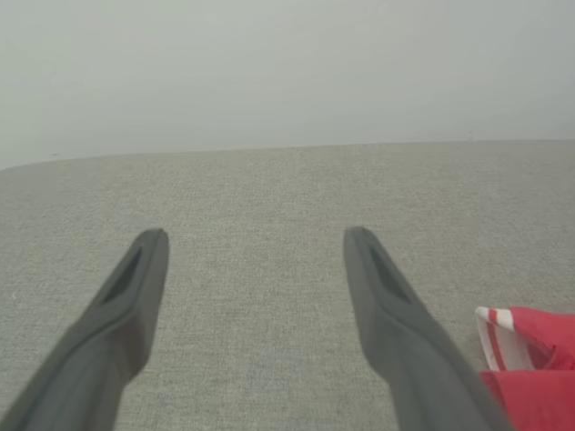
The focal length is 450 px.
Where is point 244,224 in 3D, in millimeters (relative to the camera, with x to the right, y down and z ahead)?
(-34, 7, 350)

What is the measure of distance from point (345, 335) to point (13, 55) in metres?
0.634

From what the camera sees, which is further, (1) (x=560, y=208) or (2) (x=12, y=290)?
(1) (x=560, y=208)

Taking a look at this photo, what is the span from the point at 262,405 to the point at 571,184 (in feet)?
1.071

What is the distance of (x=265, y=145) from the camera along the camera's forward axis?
26.58 inches

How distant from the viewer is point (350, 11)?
1.897 ft

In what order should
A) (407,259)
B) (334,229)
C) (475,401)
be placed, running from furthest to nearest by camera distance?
(334,229)
(407,259)
(475,401)

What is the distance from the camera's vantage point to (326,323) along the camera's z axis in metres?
0.260

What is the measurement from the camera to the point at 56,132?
0.679 meters

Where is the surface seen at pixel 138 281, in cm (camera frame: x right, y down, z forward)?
(-2.9, 1.3, 8.6)

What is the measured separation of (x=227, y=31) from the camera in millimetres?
593

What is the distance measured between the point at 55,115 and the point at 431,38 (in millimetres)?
557

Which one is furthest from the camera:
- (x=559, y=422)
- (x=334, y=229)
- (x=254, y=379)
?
(x=334, y=229)

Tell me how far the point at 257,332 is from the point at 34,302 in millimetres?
154

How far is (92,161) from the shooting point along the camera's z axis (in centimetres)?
50.1

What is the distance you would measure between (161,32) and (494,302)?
534mm

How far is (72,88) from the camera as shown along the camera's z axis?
641mm

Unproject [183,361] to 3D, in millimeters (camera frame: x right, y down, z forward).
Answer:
(-57, 80, 243)

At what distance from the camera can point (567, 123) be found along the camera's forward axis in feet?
2.138

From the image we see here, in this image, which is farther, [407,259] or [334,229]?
[334,229]

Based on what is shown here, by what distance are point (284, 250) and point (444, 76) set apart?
430 millimetres

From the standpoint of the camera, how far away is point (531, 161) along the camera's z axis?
42.7cm

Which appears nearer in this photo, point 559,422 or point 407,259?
point 559,422
